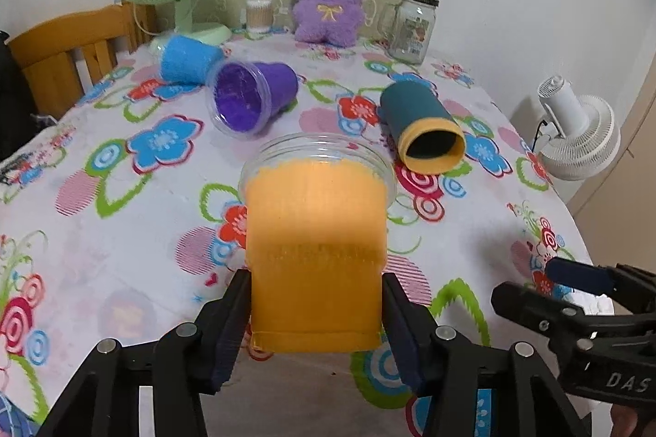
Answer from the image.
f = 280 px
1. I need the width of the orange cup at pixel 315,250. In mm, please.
57 millimetres
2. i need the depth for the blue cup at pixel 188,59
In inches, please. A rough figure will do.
12 inches
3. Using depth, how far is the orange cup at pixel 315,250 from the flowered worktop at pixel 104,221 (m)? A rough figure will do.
0.20 metres
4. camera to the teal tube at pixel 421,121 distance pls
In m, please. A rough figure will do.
0.23 metres
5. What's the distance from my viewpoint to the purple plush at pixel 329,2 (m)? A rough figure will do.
0.42 metres
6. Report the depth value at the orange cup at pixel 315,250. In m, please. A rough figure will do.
0.10 metres
